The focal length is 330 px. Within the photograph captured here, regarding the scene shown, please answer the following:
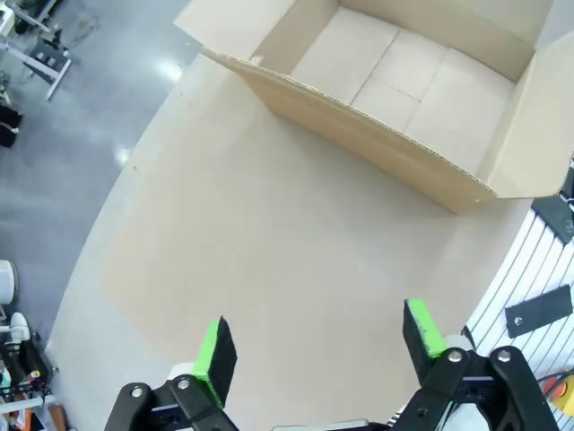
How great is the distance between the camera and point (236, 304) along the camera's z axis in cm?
49.6

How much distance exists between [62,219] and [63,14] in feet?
9.193

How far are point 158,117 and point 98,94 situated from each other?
0.799 metres

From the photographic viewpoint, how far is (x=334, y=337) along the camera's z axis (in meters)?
0.443

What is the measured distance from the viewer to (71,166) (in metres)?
2.048

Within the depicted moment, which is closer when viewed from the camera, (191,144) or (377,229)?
(377,229)

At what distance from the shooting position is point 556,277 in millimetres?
459

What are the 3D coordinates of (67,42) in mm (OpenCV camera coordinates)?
(-2263, -1839, 2477)

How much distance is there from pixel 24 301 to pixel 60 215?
905 millimetres

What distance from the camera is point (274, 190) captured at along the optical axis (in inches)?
19.74

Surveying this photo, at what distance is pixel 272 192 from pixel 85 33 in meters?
3.205

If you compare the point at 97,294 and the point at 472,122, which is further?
the point at 97,294

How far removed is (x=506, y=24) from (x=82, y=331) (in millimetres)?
2414

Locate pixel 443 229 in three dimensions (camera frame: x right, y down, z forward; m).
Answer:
(0.219, 0.013, 0.415)

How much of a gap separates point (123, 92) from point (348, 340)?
7.331 feet

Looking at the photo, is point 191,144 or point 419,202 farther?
point 191,144

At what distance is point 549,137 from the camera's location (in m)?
0.231

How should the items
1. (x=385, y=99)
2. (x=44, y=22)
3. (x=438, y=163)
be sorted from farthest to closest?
(x=44, y=22) > (x=385, y=99) > (x=438, y=163)

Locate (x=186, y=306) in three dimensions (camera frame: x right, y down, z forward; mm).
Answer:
(-169, 148, 525)

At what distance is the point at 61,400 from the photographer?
1789mm

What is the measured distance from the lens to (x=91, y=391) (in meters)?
1.697

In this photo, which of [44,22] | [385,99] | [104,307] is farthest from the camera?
[44,22]

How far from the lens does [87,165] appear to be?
6.485 ft
